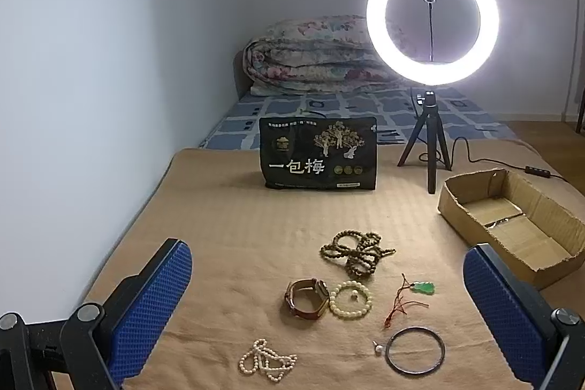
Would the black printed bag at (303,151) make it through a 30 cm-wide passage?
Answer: Yes
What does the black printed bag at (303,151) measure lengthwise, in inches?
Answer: About 9.3 in.
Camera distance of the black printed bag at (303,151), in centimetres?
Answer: Looks like 67.0 cm.
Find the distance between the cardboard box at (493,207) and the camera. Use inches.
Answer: About 22.8 in from the camera.
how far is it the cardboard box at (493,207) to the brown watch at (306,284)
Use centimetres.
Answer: I'd say 39.2 cm.
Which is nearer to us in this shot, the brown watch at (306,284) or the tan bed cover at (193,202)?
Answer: The nearer one is the brown watch.
